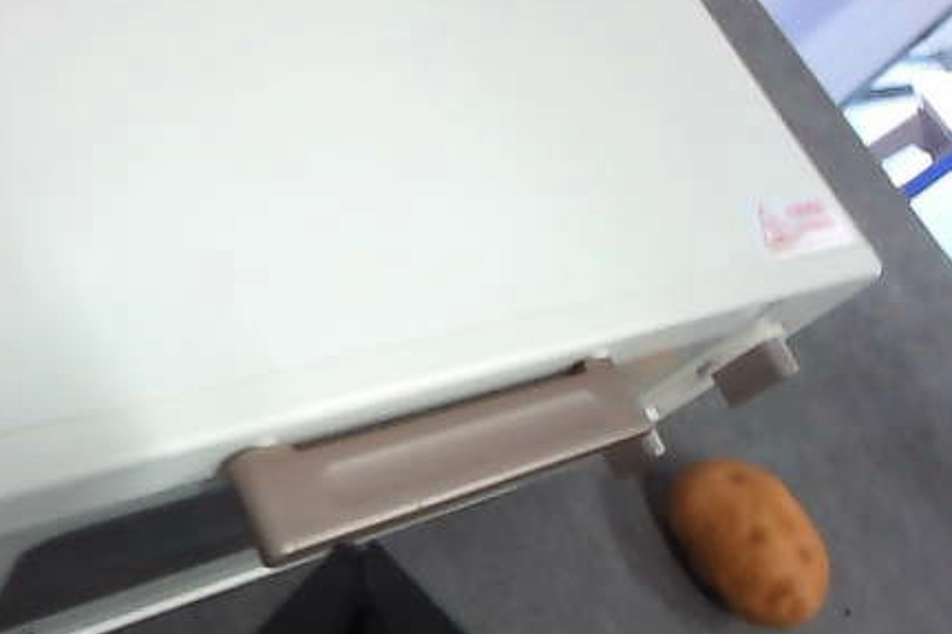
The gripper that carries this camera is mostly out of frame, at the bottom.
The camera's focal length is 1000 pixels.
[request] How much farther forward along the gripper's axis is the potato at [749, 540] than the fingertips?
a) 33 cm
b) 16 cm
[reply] a)
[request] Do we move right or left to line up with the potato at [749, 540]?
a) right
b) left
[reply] a)
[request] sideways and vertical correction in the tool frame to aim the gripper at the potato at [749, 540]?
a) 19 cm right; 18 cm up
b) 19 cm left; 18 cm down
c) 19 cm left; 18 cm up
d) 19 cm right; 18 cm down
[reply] d)
